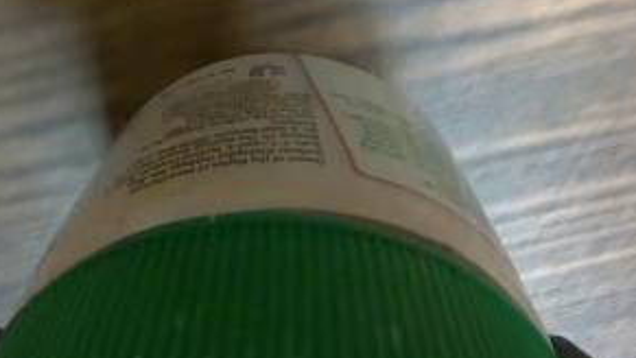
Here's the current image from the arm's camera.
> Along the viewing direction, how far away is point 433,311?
Somewhere near 6.7 cm.
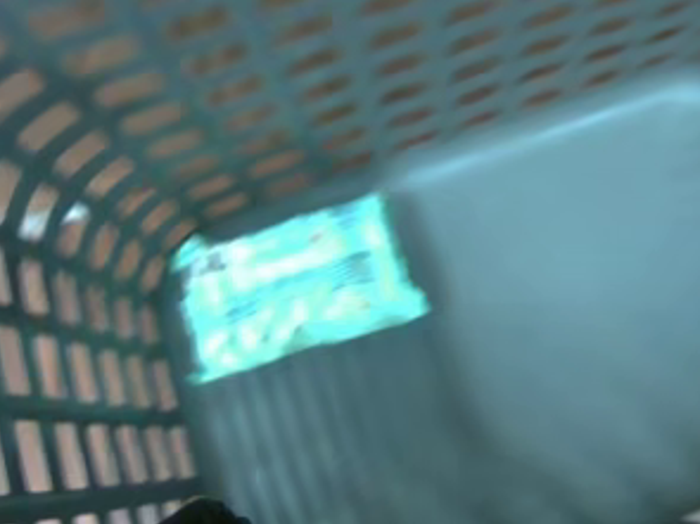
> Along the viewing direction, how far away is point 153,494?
Somewhere near 35.3 cm.
